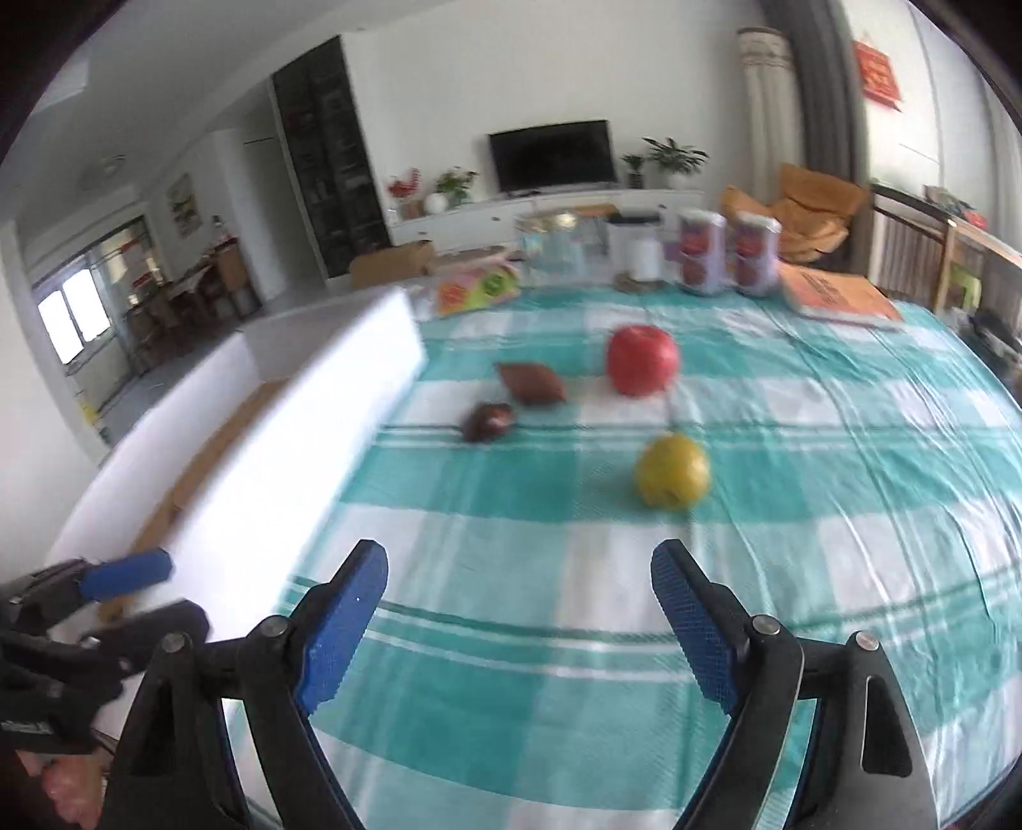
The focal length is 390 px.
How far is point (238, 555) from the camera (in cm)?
20.1
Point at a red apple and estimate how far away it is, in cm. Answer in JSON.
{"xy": [642, 361], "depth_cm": 31.7}
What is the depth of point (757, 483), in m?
0.244
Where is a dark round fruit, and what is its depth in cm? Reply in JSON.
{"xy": [488, 421], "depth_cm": 31.2}
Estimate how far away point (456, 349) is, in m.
0.469
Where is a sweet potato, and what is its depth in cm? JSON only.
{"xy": [529, 382], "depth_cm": 34.1}
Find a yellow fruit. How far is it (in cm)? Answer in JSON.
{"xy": [672, 470], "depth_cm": 22.7}
